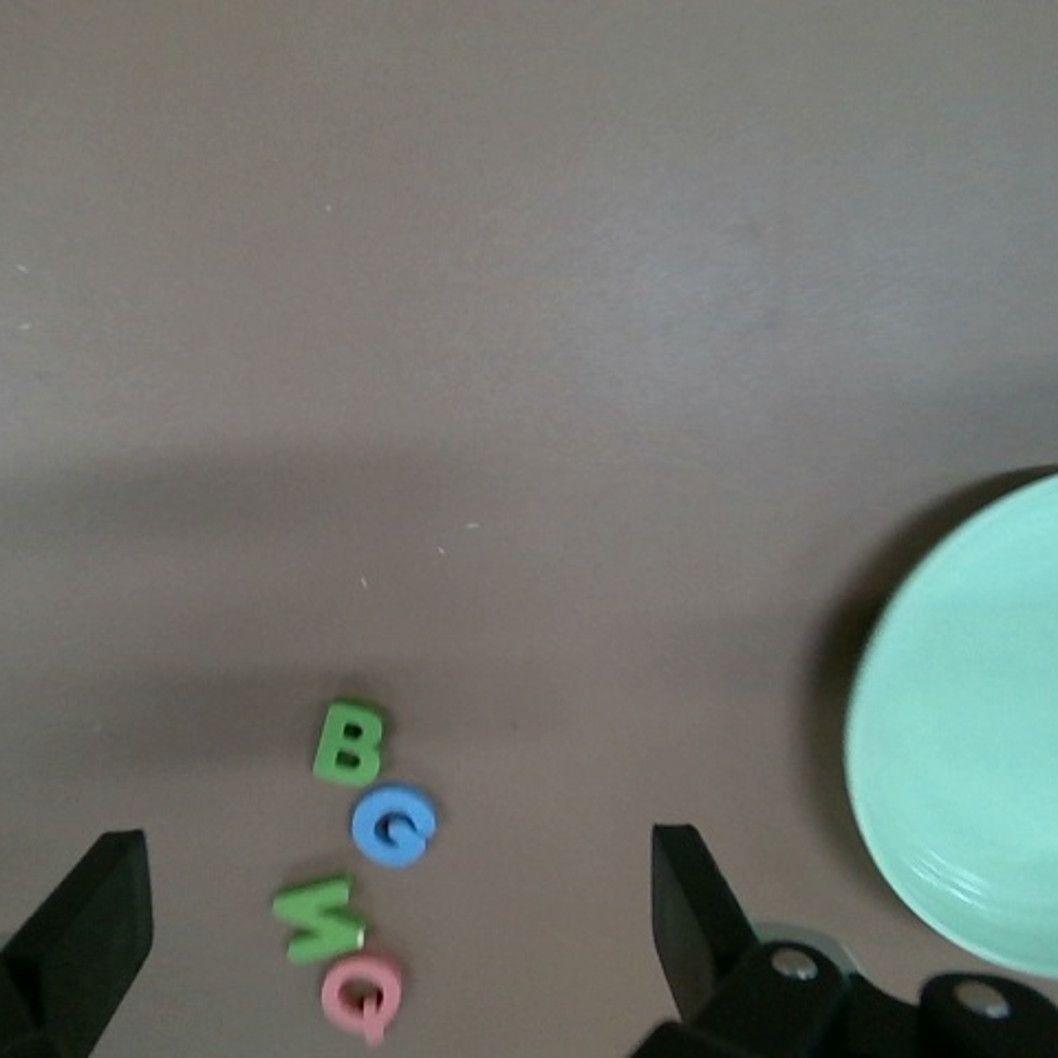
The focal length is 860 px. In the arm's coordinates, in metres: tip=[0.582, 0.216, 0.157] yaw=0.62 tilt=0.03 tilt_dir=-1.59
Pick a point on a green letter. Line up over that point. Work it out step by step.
Green letter: pixel (316, 904)
Going straight down, the gripper lands at: (433, 626)
Gap right in the picture ≈ -0.048 m
Gap up in the picture ≈ -0.112 m
Picture right, in the arm's axes = (cos(yaw), sin(yaw)) = (cos(0.62), sin(0.62)) = (0.814, 0.581)
Picture up, in the arm's axes = (-sin(yaw), cos(yaw)) = (-0.581, 0.814)
Move = gap right × picture right + gap up × picture up = -0.048 × (0.814, 0.581) + (-0.112) × (-0.581, 0.814) = (0.026, -0.119) m
New position = tip + move = (0.582, 0.216) + (0.026, -0.119) = (0.608, 0.097) m
Length of the move = √(0.026² + (-0.119)²) = 0.122 m
Lined up already (within 0.02 m)? 0.122 ≥ 0.02, so no
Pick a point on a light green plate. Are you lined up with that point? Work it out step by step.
Light green plate: pixel (1003, 710)
Going straight down, the gripper lands at: (433, 626)
Gap right in the picture ≈ 0.224 m
Gap up in the picture ≈ -0.037 m
Picture right, in the arm's axes = (cos(yaw), sin(yaw)) = (cos(0.62), sin(0.62)) = (0.814, 0.581)
Picture up, in the arm's axes = (-sin(yaw), cos(yaw)) = (-0.581, 0.814)
Move = gap right × picture right + gap up × picture up = 0.224 × (0.814, 0.581) + (-0.037) × (-0.581, 0.814) = (0.204, 0.100) m
New position = tip + move = (0.582, 0.216) + (0.204, 0.100) = (0.786, 0.316) m
Length of the move = √(0.204² + 0.100²) = 0.227 m
Lined up (within 0.02 m)? 0.227 ≥ 0.02, so no
